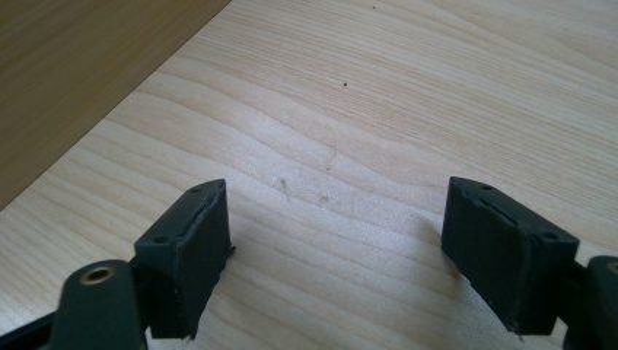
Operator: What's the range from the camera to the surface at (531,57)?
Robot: The surface at (531,57) appears at a camera distance of 14.9 cm.
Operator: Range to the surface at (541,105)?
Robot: The range from the camera to the surface at (541,105) is 13.5 cm.
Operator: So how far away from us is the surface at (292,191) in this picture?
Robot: In this image, the depth of the surface at (292,191) is roughly 11.5 cm.
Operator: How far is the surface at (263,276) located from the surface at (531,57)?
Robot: From the surface at (263,276) to the surface at (531,57) it is 15.7 cm.
